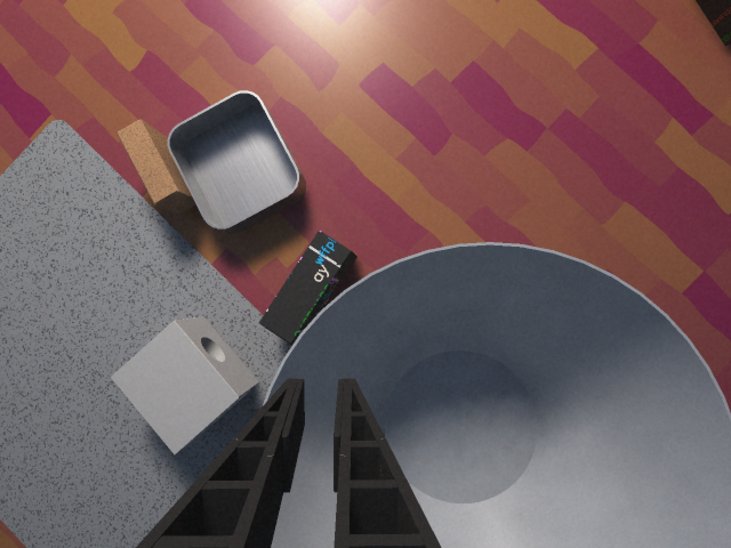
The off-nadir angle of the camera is 4 deg.
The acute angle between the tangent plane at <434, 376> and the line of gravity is 90 deg.
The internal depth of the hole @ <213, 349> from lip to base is 0.006 m.
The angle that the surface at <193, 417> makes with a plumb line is 90 deg.
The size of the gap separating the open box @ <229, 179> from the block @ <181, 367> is 0.061 m.
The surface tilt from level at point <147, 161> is 0 deg.
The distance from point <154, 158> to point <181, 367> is 0.132 m.
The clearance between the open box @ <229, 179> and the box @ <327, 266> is 0.034 m.
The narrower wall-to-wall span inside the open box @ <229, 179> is 0.066 m.
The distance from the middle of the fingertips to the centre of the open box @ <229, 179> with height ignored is 0.144 m.
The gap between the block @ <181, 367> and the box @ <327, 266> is 0.038 m.
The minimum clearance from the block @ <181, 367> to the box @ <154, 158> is 0.074 m.
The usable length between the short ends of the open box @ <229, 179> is 0.074 m.
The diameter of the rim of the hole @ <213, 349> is 0.021 m.
